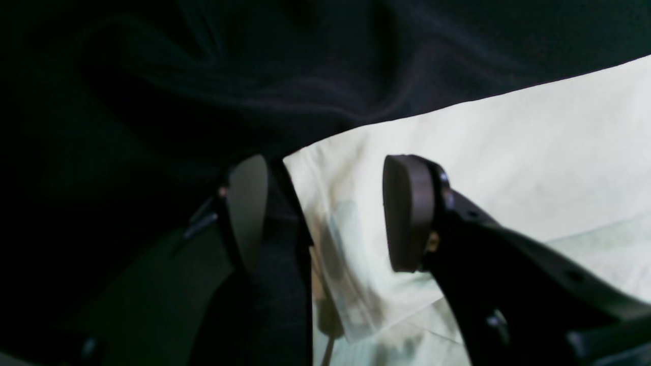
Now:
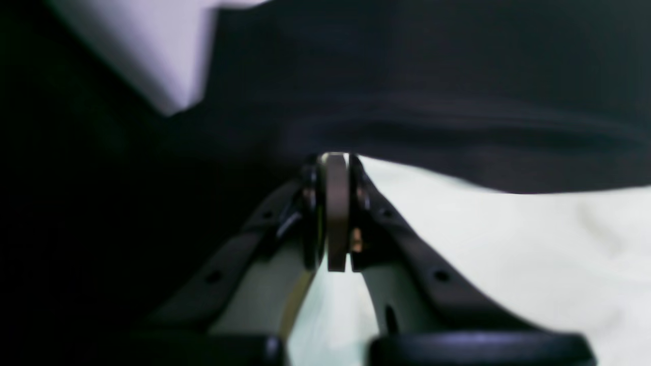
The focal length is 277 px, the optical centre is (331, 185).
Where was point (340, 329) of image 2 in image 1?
[382, 134]
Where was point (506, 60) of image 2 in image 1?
out of view
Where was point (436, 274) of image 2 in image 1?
on the gripper
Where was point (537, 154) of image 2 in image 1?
out of view
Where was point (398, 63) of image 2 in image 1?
out of view
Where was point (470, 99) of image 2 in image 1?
out of view
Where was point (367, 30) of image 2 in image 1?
out of view
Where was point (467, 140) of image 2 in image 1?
out of view
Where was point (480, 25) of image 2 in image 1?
out of view
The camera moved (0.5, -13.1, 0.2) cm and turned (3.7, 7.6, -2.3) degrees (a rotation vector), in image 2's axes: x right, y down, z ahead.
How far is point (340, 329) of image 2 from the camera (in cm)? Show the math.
In image 1: (382, 134)
Lens distortion: small
Corrected for the turn = (382, 134) rotated by (-3.7, -7.6, 2.3) degrees = (346, 154)
Parallax in y = 154 - 329 = -175 px
Pixels from centre = 154 - 185 = -31 px
Depth = (focal length × move down - pixels from centre × move ahead) / parallax = (277 × (-13.1) - (-31) × 0.2) / (-175) = (-3628.7 - (-6.2)) / (-175) = -3622.5 / (-175) = 20.7 cm
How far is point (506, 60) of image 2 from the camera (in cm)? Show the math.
In image 1: out of view, so can't triangulate
Estimated depth ≈ 24.8 cm
